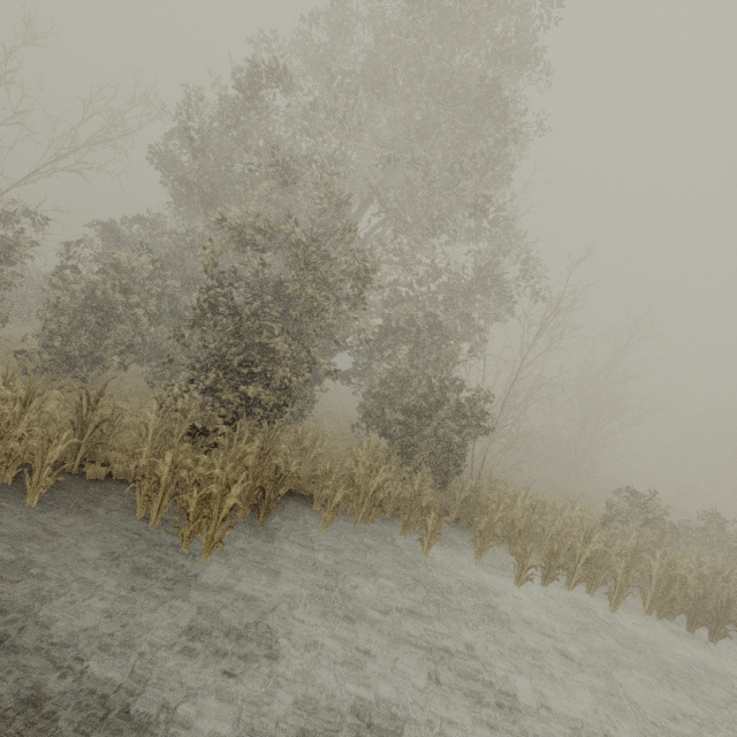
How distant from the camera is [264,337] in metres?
9.02

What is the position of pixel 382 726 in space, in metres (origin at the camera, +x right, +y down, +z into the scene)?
(0.17, 4.26, 4.39)

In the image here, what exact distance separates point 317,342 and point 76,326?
26.0 feet

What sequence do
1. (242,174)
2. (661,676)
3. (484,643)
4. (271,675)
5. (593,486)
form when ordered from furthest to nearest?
(593,486) → (242,174) → (661,676) → (484,643) → (271,675)

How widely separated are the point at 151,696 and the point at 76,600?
5.53ft

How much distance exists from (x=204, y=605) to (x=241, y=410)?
4354 millimetres

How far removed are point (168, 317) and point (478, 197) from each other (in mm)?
10983

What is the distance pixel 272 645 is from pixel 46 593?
2.90 m

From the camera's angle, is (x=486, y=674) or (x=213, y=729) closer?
(x=213, y=729)

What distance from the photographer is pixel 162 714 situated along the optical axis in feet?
12.2

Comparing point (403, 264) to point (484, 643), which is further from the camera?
point (403, 264)

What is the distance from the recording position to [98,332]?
1160 cm

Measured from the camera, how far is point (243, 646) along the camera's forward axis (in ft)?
15.8

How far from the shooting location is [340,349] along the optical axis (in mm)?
10258

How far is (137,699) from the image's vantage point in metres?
3.77

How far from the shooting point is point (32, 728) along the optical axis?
3.26 m

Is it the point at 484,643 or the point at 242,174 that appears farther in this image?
the point at 242,174

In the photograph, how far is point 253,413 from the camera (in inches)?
380

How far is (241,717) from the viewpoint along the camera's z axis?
3.94 metres

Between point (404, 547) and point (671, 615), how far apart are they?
23.2 ft

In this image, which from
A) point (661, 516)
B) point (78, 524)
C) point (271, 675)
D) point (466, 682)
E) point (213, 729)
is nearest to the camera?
point (213, 729)

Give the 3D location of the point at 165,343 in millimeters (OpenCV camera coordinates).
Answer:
(-7808, -951, 14156)
